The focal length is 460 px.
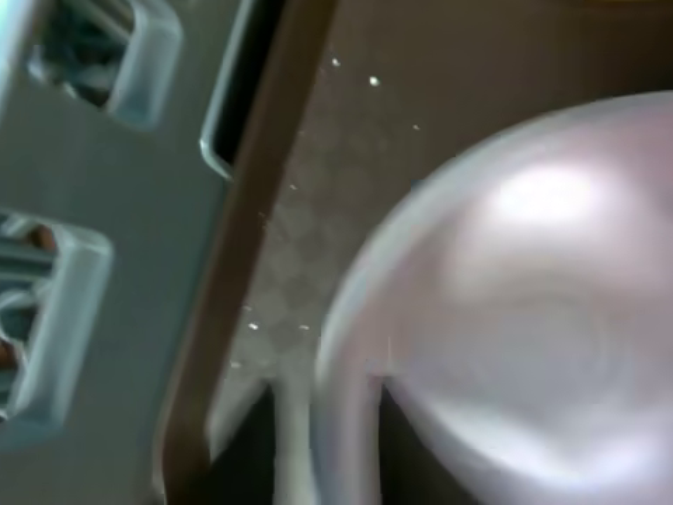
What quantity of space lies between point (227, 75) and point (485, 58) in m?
0.091

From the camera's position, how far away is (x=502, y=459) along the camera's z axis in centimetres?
11.5

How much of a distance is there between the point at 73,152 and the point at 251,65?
3.03 inches

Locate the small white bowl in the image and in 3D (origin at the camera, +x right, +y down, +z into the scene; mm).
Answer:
[546, 281], at (51, 7, 113)

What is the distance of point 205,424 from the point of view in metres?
0.173

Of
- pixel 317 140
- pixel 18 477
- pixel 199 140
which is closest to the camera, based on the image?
pixel 18 477

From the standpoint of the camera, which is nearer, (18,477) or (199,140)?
(18,477)

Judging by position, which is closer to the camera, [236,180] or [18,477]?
[18,477]

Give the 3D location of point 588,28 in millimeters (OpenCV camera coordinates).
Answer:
(83, -74, 153)

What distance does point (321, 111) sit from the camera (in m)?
0.178

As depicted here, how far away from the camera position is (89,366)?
0.136 m

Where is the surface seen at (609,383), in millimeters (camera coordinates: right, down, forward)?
(65, 31, 111)

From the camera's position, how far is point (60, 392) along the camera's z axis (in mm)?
130

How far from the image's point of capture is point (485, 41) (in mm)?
163

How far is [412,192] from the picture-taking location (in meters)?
0.162

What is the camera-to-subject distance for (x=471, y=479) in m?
0.115

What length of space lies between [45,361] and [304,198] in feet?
0.330

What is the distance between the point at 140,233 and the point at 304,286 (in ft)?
0.198
